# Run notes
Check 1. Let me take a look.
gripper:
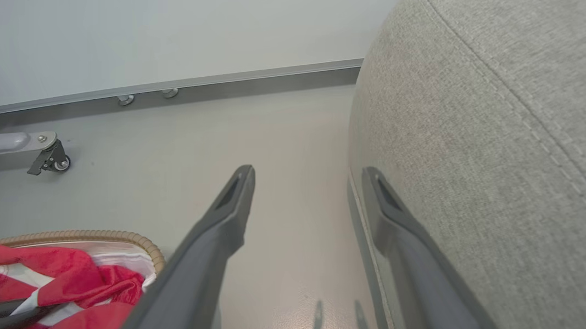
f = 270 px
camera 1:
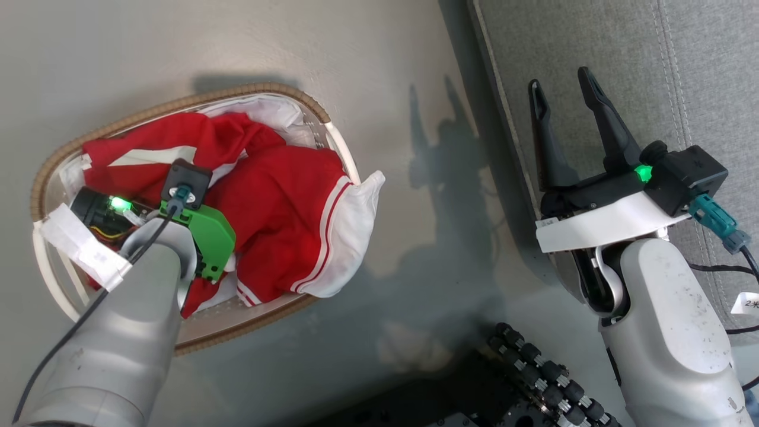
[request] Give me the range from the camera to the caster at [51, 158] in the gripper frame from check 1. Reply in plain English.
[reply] Relative to the camera, the caster at [51, 158] in the gripper frame from check 1 sits at a depth of 0.519 meters.
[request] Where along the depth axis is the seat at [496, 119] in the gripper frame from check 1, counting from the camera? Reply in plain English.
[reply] The seat at [496, 119] in the gripper frame from check 1 is at a depth of 0.124 meters.
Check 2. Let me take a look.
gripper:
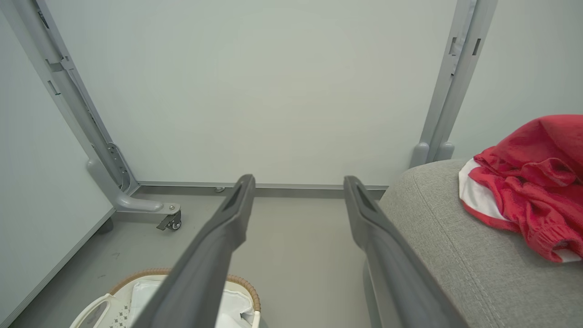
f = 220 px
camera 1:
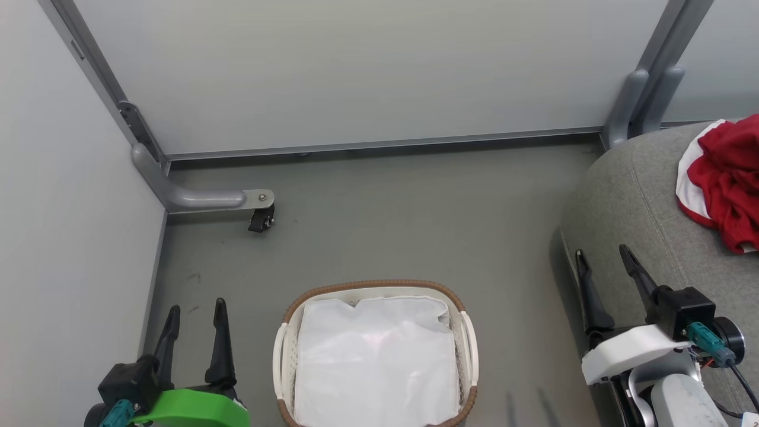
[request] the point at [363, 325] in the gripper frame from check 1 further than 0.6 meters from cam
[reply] No
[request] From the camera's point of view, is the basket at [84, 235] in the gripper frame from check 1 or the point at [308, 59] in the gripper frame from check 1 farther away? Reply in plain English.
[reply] As for the point at [308, 59] in the gripper frame from check 1 and the basket at [84, 235] in the gripper frame from check 1, the farther away is the point at [308, 59] in the gripper frame from check 1.
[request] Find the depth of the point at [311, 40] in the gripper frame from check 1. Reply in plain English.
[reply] Along the camera's viewing axis, the point at [311, 40] in the gripper frame from check 1 is 0.511 meters out.
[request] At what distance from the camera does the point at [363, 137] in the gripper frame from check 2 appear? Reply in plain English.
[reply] The z-distance from the camera to the point at [363, 137] in the gripper frame from check 2 is 0.635 meters.
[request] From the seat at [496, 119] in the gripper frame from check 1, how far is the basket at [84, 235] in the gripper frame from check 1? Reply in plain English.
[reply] The Euclidean distance from the seat at [496, 119] in the gripper frame from check 1 to the basket at [84, 235] in the gripper frame from check 1 measures 0.390 meters.
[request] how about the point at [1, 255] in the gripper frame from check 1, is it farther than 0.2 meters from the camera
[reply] Yes
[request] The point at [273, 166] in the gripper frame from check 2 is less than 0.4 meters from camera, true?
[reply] No
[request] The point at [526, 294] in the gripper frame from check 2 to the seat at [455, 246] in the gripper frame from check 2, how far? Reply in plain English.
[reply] Straight-line distance, the point at [526, 294] in the gripper frame from check 2 to the seat at [455, 246] in the gripper frame from check 2: 0.071 meters.
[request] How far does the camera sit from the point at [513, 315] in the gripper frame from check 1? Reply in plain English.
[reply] The image puts the point at [513, 315] in the gripper frame from check 1 at a depth of 0.106 meters.
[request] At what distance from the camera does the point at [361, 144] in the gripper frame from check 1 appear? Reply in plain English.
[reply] The point at [361, 144] in the gripper frame from check 1 is at a depth of 0.263 meters.
